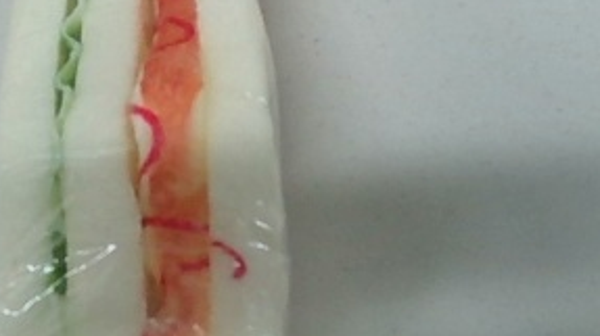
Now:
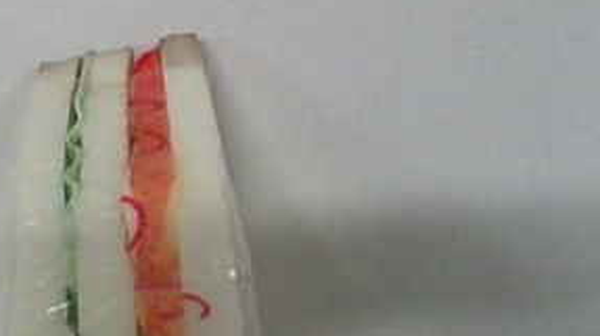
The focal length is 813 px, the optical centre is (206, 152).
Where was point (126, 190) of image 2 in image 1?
moved
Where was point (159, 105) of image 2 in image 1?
moved
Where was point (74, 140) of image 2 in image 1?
moved
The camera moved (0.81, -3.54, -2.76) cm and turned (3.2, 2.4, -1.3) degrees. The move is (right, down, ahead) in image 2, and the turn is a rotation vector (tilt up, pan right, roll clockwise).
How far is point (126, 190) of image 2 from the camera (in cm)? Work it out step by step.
In image 1: it moved, so can't triangulate
Estimated depth ≈ 17.3 cm
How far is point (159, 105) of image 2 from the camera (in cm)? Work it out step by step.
In image 1: it moved, so can't triangulate
Estimated depth ≈ 19.2 cm
